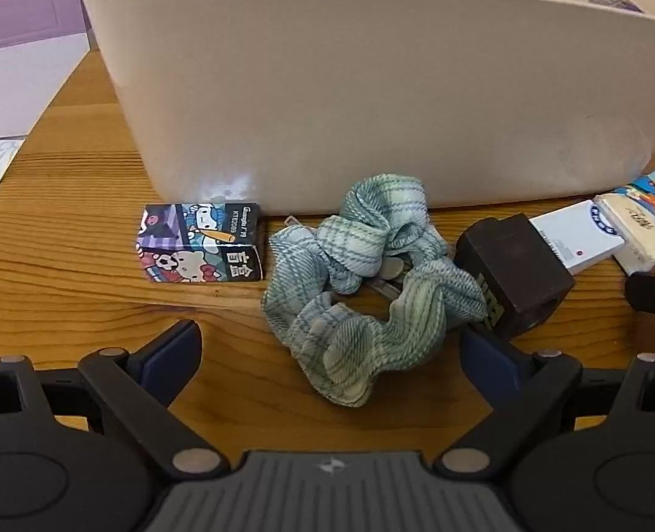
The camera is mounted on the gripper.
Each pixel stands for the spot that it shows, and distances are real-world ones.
<question>Measure the point at (118, 73) to the point at (405, 292), straight line. Answer in a sentence.</question>
<answer>It's about 122 mm.</answer>
<question>Using depth, how far is the point at (484, 3) from the point at (277, 118)? Answer in a sentence.</question>
<answer>The distance is about 79 mm.</answer>
<question>From where this photo was taken, how far away is the point at (484, 3)? Tell me briefly.</question>
<answer>Maybe 113 mm.</answer>
